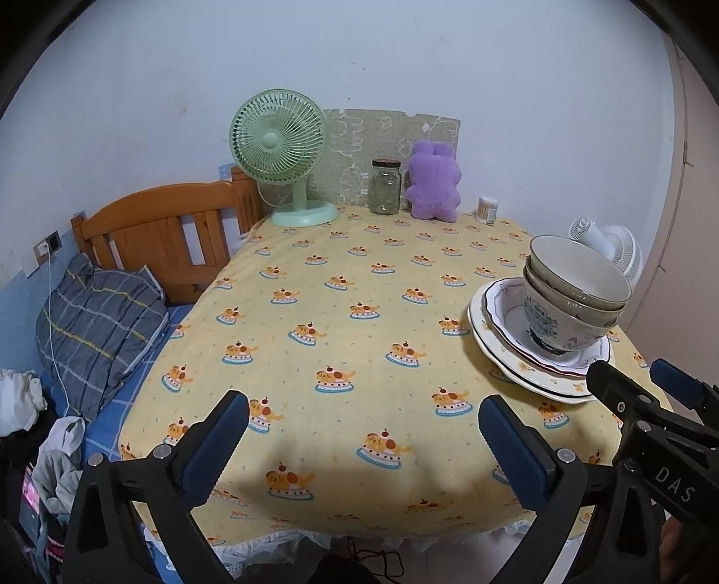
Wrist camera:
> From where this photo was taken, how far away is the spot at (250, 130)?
It's about 43.5 centimetres away.
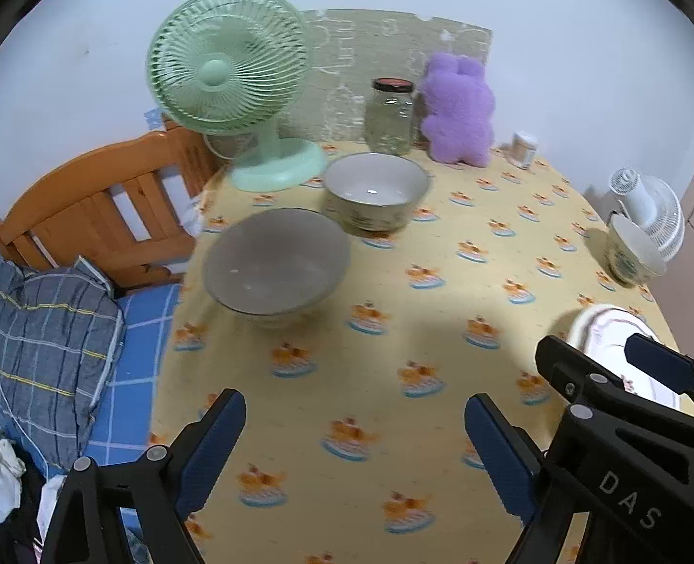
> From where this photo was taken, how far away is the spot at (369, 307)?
It's about 29.5 centimetres away.
